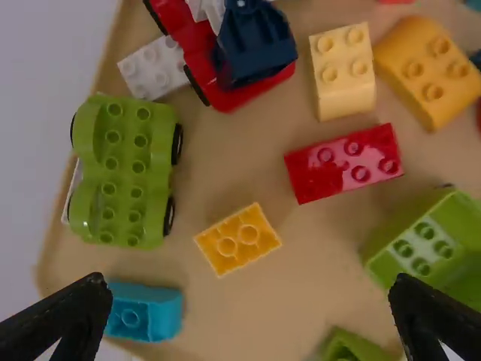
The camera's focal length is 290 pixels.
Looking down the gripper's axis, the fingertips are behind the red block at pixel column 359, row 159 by 9.2 centimeters.
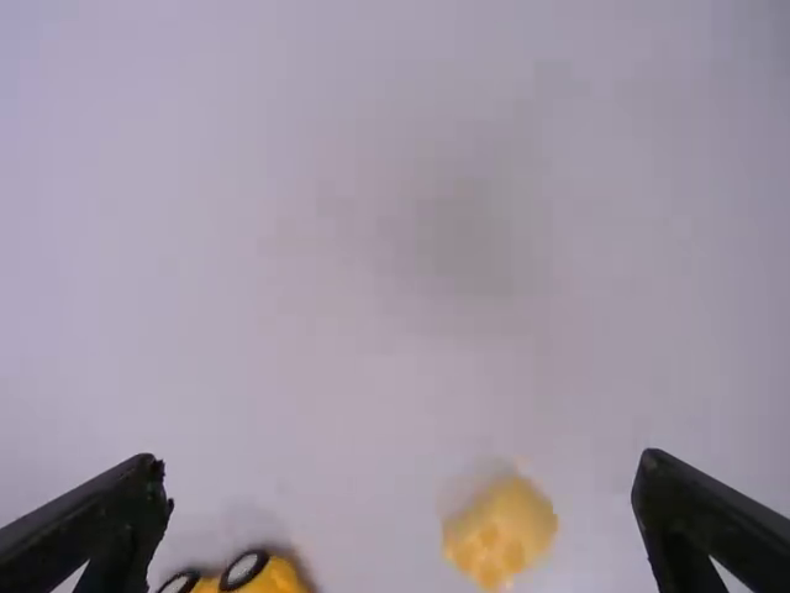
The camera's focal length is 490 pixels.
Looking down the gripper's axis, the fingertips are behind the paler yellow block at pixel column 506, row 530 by 9.1 centimeters.
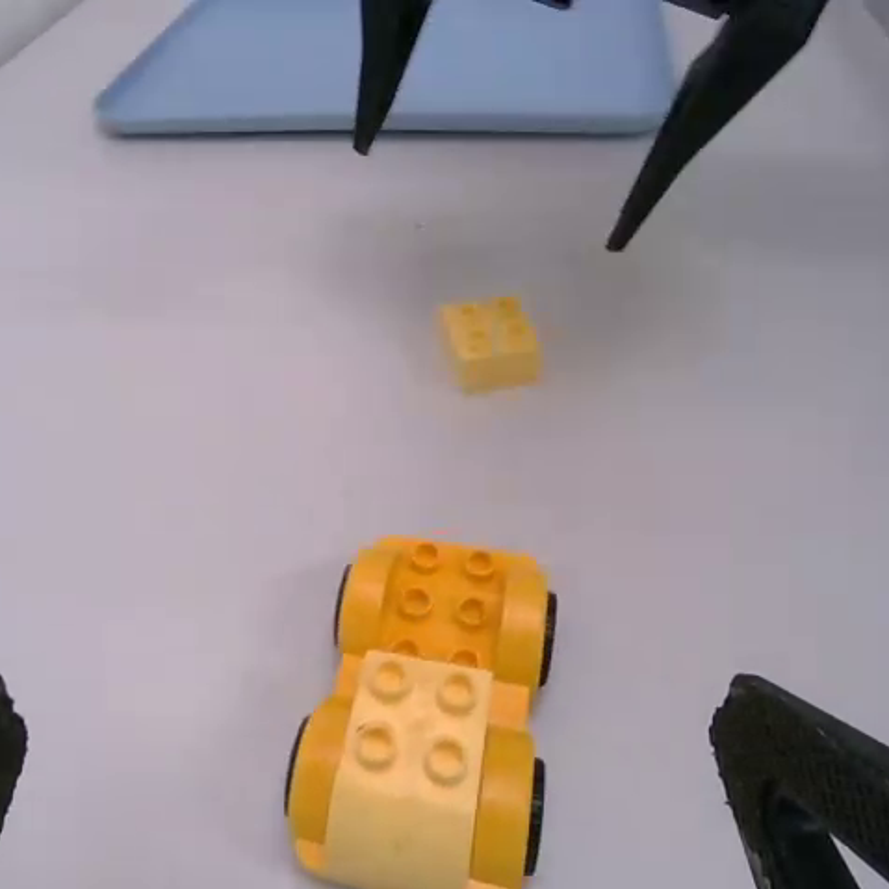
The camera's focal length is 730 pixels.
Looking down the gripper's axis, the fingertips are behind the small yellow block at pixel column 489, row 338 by 20.5 centimeters.
